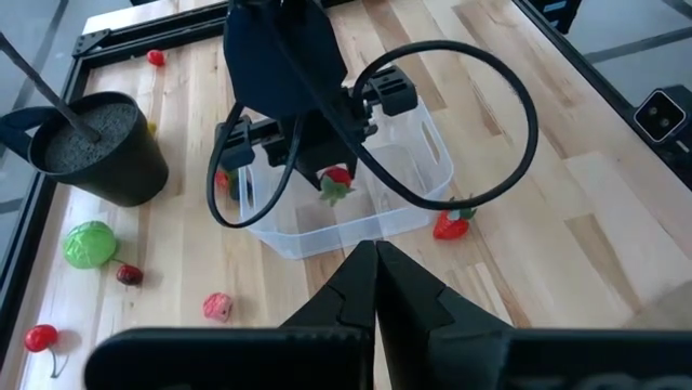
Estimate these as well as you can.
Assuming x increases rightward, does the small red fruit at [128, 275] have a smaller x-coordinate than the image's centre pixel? yes
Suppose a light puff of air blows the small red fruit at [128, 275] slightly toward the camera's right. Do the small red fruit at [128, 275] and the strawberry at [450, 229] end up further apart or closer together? closer together
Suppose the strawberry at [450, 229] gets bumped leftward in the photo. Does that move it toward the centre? yes
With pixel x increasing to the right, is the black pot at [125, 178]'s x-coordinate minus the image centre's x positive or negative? negative
